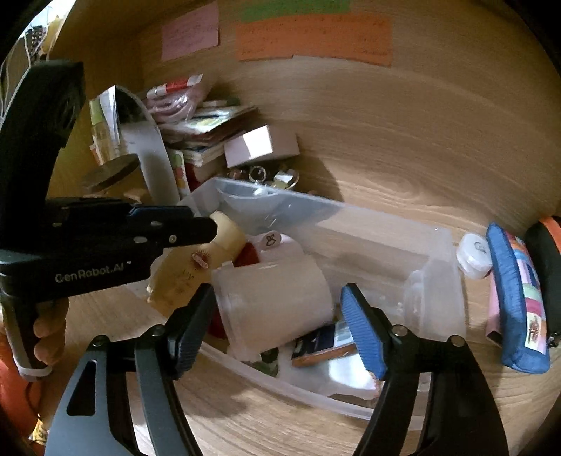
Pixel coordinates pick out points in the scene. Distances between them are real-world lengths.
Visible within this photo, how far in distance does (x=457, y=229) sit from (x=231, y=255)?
0.972 ft

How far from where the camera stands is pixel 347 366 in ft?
0.34

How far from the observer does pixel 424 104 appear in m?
0.17

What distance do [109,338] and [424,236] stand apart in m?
0.33

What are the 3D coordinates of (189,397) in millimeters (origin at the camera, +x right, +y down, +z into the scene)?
(-70, 132, 126)

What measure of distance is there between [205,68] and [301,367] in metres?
0.40

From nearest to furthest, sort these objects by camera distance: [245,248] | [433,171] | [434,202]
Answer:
1. [245,248]
2. [433,171]
3. [434,202]

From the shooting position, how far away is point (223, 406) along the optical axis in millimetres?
123

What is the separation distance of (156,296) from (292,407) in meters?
0.13

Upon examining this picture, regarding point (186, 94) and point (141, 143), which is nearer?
point (186, 94)

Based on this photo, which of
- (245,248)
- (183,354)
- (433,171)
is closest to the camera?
(183,354)

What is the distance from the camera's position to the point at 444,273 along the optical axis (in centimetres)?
13.5

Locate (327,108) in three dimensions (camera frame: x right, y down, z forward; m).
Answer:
(0.063, -0.156, 0.232)

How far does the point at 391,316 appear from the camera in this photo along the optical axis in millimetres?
171

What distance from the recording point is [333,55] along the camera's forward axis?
183mm

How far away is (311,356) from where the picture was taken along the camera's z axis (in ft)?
0.37

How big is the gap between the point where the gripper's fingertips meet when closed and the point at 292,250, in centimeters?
6.8

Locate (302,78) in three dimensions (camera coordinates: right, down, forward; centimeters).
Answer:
(3.2, -19.3, 21.9)

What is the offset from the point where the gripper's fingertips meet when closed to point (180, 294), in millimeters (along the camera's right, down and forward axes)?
(-76, 11, 22)

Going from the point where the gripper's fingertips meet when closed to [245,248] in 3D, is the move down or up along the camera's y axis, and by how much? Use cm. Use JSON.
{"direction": "up", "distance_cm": 2.4}

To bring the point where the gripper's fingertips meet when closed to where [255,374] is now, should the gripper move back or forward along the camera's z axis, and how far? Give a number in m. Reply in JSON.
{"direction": "back", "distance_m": 0.044}

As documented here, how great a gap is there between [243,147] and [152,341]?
228 mm

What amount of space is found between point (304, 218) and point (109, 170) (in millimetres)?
238

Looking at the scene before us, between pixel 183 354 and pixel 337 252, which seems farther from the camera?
pixel 337 252

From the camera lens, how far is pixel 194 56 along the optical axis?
24.7cm

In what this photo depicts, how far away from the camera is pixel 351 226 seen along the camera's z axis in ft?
0.65

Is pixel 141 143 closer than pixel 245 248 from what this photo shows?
No
